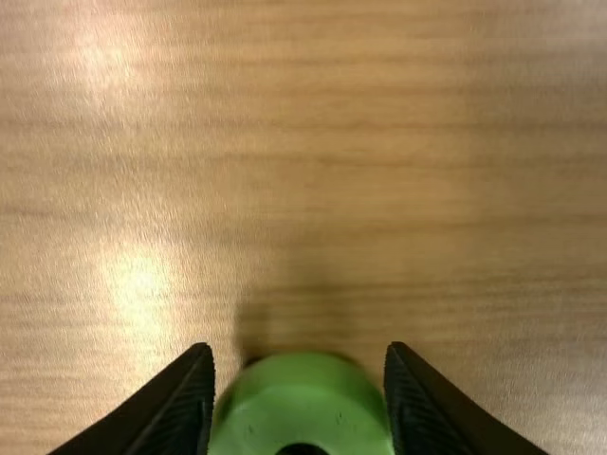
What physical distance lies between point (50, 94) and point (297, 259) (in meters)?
0.085

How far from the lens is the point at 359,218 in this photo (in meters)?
0.104

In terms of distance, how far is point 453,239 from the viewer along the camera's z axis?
0.339 feet

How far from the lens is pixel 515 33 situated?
98 millimetres

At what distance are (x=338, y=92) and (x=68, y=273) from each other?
9.5 cm

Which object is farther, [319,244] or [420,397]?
[319,244]

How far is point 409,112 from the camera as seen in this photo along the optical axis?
101mm

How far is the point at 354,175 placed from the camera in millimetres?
103

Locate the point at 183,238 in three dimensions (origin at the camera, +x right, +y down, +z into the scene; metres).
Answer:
(-0.033, 0.003, 0.106)

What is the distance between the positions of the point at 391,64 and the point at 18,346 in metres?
0.138

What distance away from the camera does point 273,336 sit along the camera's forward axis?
0.355 ft

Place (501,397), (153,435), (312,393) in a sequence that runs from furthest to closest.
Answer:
(501,397)
(312,393)
(153,435)

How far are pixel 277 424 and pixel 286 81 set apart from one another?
0.289ft

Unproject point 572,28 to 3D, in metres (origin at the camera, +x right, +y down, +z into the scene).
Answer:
(0.073, -0.053, 0.097)

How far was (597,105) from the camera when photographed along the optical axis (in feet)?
0.323

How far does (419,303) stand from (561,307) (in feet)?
0.133

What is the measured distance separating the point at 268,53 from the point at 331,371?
0.086 meters

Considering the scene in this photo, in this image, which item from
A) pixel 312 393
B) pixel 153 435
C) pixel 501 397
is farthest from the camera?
pixel 501 397

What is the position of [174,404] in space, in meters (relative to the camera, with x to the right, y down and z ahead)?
(-0.023, 0.032, 0.068)

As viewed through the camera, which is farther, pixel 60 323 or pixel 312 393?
pixel 60 323

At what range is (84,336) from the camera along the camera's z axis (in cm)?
11.1

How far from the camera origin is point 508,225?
102 millimetres

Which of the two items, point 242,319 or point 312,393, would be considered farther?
point 242,319
